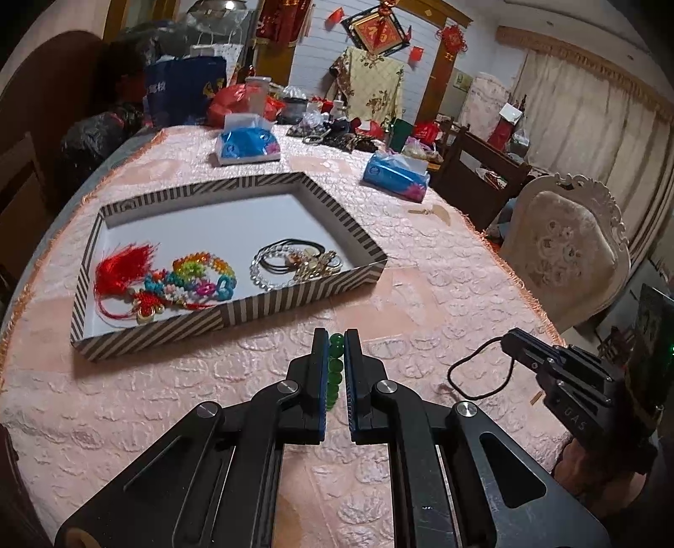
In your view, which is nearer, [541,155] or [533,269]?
[533,269]

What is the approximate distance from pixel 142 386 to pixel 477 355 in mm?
337

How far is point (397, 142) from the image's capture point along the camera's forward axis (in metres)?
1.947

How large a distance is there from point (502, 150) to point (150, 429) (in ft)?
12.790

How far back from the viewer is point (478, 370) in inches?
9.44

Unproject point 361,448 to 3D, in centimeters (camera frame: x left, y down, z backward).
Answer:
(-2.2, 13.3, -16.9)

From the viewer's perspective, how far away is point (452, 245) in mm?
410

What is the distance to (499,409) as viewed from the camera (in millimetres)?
206

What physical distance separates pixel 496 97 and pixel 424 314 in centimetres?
390.3

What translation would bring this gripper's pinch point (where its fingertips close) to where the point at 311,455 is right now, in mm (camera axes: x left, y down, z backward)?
(16, 98, -28)

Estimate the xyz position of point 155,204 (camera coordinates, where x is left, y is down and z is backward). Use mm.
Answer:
(253, -102, -298)

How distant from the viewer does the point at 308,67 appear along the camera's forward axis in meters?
2.094

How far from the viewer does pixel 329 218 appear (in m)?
0.362

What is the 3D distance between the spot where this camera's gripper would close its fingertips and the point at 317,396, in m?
0.057

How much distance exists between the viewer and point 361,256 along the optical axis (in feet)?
1.034

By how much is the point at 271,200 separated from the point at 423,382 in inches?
12.82

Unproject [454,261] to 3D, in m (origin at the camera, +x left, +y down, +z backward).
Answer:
(-0.191, -0.024, -0.378)

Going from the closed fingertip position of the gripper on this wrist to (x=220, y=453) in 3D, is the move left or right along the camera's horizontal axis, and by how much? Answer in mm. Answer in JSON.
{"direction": "left", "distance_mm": 30}

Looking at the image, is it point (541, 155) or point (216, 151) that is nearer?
point (216, 151)

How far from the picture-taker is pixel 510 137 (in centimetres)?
251.1

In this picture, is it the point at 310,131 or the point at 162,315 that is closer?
the point at 162,315

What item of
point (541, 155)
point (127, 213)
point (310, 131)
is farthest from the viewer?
point (541, 155)

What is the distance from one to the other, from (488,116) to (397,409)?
13.153ft

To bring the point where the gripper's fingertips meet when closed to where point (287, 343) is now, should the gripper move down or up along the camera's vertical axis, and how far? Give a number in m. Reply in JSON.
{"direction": "down", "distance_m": 0.025}

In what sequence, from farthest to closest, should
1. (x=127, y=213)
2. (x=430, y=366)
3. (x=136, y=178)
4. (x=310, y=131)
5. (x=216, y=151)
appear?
(x=310, y=131), (x=216, y=151), (x=136, y=178), (x=127, y=213), (x=430, y=366)

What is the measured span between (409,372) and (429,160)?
2.322 m

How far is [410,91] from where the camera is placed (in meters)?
2.618
